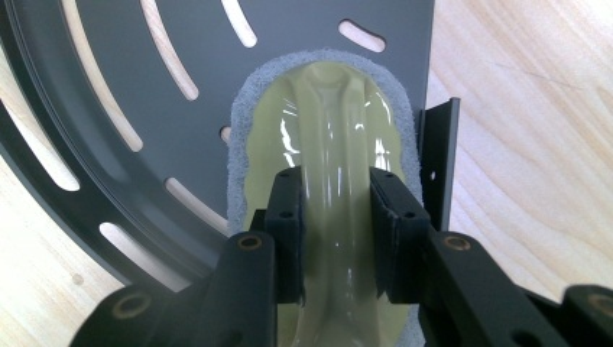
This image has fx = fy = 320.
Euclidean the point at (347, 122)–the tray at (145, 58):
5.0 inches
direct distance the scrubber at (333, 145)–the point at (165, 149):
4.4 inches
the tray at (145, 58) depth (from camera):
6.4 inches
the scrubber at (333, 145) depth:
3.5 inches
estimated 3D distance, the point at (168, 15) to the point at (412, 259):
6.4 inches
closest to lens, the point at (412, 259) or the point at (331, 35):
the point at (412, 259)
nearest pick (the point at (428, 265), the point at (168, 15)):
the point at (428, 265)
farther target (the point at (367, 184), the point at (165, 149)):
the point at (165, 149)
